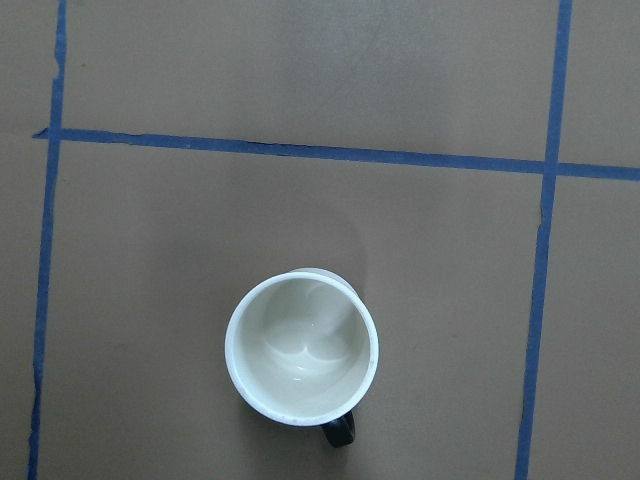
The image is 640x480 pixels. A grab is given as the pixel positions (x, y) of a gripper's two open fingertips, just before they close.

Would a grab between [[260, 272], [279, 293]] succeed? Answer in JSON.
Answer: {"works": true}

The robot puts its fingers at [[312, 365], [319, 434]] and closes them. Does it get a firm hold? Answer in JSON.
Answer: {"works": true}

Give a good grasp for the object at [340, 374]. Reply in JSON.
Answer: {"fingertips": [[216, 337], [268, 321]]}

